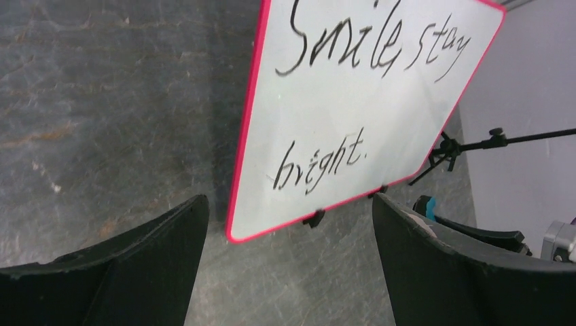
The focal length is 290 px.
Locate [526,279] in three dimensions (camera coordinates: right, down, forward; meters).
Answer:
(0.040, 0.020, 0.049)

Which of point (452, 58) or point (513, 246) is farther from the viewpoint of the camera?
point (452, 58)

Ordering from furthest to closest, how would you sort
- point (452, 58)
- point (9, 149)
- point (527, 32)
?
point (527, 32)
point (452, 58)
point (9, 149)

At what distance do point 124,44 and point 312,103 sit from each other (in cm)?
21.2

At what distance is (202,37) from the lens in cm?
36.4

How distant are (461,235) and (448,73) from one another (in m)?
0.399

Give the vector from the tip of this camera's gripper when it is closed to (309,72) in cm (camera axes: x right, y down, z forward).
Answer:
(1.6, -9.8, 10.6)

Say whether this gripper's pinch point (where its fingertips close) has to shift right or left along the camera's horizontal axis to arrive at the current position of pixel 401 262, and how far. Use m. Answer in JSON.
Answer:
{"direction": "right", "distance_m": 0.042}

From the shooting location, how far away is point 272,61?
22.6 cm

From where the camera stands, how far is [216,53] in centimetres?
37.4

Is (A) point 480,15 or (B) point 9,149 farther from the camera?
(A) point 480,15

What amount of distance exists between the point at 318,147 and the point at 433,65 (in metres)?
0.196

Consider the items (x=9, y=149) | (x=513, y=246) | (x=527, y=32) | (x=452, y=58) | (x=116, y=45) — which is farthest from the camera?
(x=527, y=32)

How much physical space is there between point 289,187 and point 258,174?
0.191 ft

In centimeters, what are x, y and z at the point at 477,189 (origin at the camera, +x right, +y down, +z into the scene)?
(50.6, 6.9, 79.9)

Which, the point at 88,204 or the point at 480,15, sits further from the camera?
the point at 480,15

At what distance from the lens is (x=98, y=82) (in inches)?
11.48

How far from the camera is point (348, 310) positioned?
0.464 meters

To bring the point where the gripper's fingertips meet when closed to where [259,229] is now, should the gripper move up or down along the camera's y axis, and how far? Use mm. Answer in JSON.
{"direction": "down", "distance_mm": 59}

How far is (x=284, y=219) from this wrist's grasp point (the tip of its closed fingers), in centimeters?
22.4

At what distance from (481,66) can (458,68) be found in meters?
0.441

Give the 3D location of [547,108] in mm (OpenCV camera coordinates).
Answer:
(591, -129, 672)

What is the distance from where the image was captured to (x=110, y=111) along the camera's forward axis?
0.295m

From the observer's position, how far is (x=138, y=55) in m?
0.317

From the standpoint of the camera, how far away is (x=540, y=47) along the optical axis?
26.58 inches

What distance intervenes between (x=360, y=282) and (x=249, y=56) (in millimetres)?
396

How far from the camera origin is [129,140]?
0.993 feet
